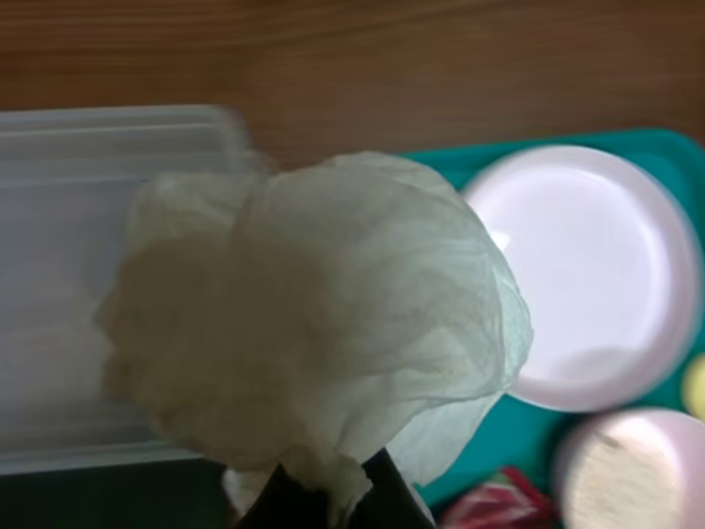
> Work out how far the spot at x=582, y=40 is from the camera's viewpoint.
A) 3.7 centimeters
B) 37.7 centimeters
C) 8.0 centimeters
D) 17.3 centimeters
B) 37.7 centimeters
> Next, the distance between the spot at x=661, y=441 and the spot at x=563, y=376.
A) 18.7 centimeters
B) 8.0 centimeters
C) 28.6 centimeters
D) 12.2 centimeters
B) 8.0 centimeters
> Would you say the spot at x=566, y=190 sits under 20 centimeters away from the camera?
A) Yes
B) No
B) No
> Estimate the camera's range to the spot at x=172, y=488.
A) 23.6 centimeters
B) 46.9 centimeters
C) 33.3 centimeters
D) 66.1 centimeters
C) 33.3 centimeters
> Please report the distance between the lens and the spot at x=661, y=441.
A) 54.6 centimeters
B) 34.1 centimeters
B) 34.1 centimeters
